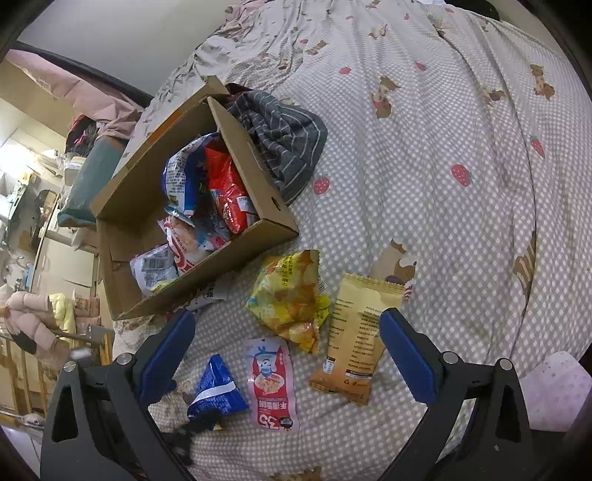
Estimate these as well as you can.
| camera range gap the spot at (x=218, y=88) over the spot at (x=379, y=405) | 124 mm |
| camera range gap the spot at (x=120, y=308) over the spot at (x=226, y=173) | 69 mm |
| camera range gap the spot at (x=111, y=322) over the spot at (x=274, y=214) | 1245 mm |
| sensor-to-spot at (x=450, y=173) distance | 166 mm |
